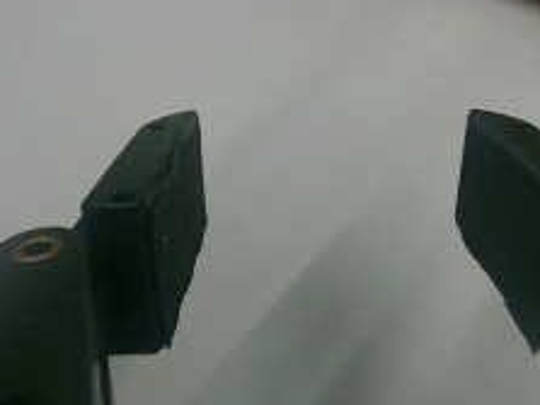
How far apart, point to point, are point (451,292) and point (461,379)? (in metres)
0.021 metres
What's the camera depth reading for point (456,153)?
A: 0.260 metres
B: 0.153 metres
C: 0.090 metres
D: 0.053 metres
B
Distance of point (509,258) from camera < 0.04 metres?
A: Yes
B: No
B
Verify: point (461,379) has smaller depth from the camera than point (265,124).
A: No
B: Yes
B
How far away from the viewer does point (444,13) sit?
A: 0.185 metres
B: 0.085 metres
A
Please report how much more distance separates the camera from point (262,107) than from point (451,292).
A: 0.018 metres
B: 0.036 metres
B
